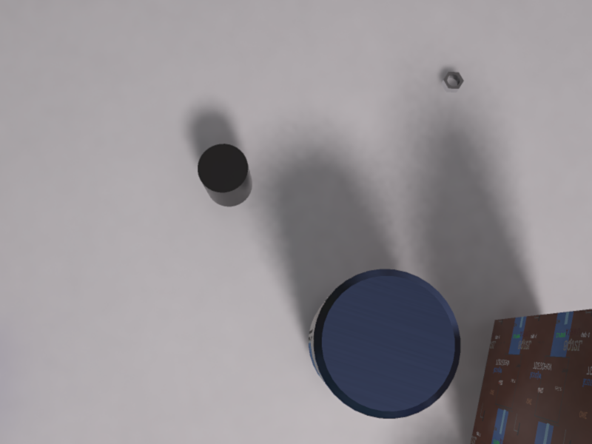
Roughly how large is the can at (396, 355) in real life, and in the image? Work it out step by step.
Actual size ≈ 7.3 cm
Endpoints: (339, 285), (434, 402)
Size in pixels = √((434 − 339)² + (402 − 285)²) = 151 px
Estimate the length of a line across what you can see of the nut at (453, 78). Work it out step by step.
Actual size ≈ 1.7 cm
Endpoints: (446, 91), (458, 72)
Size in pixels = √((458 − 446)² + (91 − 72)²) = 22 px
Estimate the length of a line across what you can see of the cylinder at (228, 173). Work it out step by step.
Actual size ≈ 3.0 cm
Endpoints: (202, 182), (248, 167)
Size in pixels = √((248 − 202)² + (182 − 167)²) = 48 px
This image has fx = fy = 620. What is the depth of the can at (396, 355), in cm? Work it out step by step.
Depth = focal length × actual size / size in pixels = 620 × 7.3 / 151 = 30.0 cm
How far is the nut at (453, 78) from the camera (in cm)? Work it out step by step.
Depth = focal length × actual size / size in pixels = 620 × 1.7 / 22 = 47.9 cm
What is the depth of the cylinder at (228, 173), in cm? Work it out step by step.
Depth = focal length × actual size / size in pixels = 620 × 3.0 / 48 = 38.8 cm
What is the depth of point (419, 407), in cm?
30.5
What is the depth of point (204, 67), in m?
0.454
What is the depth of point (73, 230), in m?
0.431
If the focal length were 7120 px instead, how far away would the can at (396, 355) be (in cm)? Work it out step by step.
Depth = focal length × actual size / size in pixels = 7120 × 7.3 / 151 = 344.2 cm
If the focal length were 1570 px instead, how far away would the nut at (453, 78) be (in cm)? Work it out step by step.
Depth = focal length × actual size / size in pixels = 1570 × 1.7 / 22 = 121.3 cm
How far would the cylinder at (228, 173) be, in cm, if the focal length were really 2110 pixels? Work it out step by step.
Depth = focal length × actual size / size in pixels = 2110 × 3.0 / 48 = 131.9 cm
